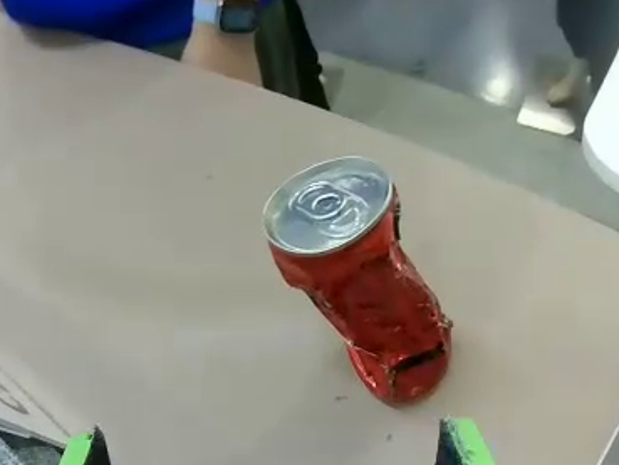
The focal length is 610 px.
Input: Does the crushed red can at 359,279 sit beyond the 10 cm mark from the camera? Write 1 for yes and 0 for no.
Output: 1
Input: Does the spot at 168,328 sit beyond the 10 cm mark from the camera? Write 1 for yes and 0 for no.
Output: 1
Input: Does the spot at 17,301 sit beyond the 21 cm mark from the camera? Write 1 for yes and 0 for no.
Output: 1
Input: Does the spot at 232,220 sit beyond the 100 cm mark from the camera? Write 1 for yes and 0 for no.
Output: 0
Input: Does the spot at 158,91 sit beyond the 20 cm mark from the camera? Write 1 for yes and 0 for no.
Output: 1
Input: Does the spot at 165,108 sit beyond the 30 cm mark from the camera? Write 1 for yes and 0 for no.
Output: 1
